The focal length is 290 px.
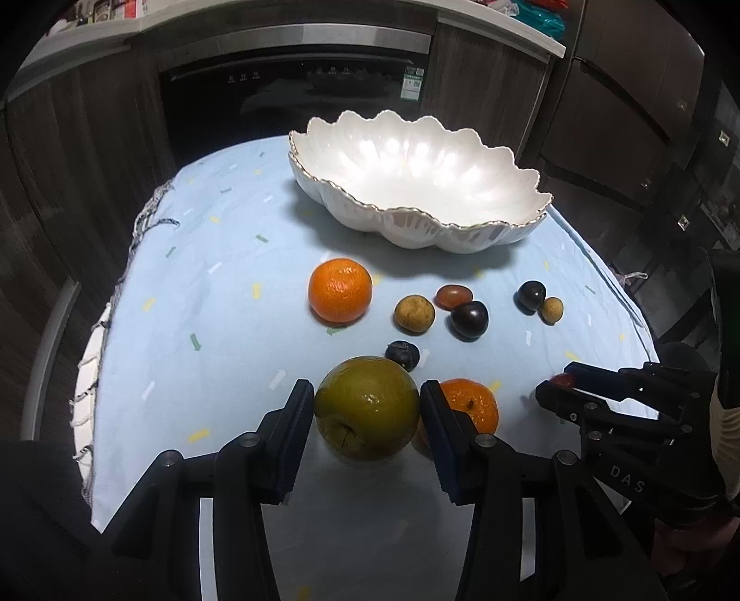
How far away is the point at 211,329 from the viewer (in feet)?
0.596

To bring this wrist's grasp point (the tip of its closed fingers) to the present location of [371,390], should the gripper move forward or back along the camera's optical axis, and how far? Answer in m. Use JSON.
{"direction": "back", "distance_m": 0.024}

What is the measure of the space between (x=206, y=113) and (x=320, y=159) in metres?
0.428

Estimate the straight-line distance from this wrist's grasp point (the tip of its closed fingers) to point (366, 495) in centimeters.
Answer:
6.3

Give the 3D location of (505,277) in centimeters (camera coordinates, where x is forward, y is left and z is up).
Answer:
(24.6, -13.2, 3.5)

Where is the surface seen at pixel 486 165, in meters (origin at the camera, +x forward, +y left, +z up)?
(0.322, -0.164, 0.202)

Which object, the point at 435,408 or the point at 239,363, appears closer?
the point at 435,408

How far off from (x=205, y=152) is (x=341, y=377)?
68.8 cm

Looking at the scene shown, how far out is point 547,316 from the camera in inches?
8.40

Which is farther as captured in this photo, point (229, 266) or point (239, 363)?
point (229, 266)

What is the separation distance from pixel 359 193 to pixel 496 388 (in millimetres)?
241

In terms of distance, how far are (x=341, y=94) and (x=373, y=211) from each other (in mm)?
497

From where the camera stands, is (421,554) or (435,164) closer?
(421,554)

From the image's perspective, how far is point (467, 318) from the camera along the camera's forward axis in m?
0.190

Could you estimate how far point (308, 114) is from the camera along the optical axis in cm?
50.6

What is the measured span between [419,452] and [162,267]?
0.256 meters

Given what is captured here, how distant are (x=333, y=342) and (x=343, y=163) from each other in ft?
0.798

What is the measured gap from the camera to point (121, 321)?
0.553 ft

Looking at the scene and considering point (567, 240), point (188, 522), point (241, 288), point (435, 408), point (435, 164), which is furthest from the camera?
point (435, 164)

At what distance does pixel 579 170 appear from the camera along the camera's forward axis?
556 millimetres

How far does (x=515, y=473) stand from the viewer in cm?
5.8

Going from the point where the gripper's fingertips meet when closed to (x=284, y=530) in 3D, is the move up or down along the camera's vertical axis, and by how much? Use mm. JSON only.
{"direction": "down", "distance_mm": 80}

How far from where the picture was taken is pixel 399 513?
0.413ft

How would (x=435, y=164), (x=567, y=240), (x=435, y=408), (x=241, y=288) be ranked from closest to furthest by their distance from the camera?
1. (x=435, y=408)
2. (x=241, y=288)
3. (x=567, y=240)
4. (x=435, y=164)

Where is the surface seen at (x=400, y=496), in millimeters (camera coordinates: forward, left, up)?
(132, -19, -100)

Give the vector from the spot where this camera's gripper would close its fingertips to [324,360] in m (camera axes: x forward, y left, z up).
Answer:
(0.050, 0.027, 0.005)

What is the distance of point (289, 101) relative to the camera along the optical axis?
46.9 cm
